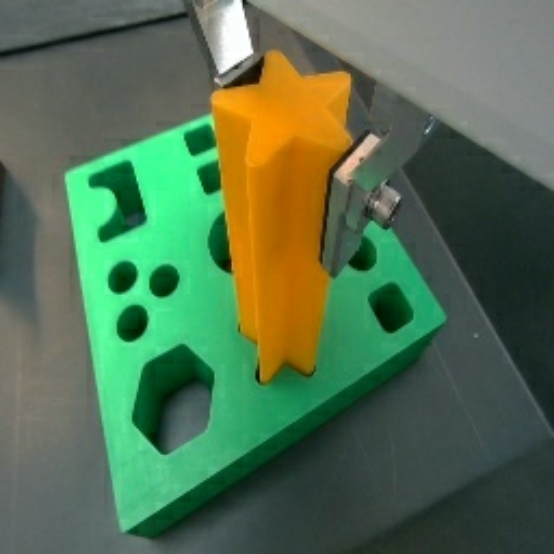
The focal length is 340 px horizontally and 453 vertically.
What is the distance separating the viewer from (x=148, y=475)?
0.191 meters

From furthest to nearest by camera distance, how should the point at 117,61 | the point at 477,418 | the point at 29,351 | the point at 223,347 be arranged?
1. the point at 117,61
2. the point at 29,351
3. the point at 477,418
4. the point at 223,347

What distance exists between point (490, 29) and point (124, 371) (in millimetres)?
221

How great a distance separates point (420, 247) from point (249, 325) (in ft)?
0.631

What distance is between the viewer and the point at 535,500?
0.683 ft

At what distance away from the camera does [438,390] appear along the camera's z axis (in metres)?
0.261

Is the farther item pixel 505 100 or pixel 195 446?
pixel 195 446

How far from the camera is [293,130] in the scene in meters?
0.117

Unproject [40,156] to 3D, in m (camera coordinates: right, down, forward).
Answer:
(-0.255, -0.099, 0.369)

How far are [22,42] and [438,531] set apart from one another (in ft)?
2.018

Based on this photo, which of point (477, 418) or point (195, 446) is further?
point (477, 418)

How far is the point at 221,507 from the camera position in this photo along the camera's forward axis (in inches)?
8.97

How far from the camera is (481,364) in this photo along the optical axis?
0.883ft

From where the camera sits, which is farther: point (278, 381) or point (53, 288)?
point (53, 288)

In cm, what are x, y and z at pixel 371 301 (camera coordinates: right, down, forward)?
(7.4, 1.4, 24.8)

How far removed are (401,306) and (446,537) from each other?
113 millimetres

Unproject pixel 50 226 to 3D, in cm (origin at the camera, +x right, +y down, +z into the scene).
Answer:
(-21.6, -3.7, 32.9)

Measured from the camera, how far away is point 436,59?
71 millimetres

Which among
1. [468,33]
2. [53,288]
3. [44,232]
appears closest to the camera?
[468,33]

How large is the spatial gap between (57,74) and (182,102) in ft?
0.569

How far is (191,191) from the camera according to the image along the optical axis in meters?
0.284

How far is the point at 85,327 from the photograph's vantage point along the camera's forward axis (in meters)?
0.284

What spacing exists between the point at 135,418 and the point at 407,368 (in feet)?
0.665
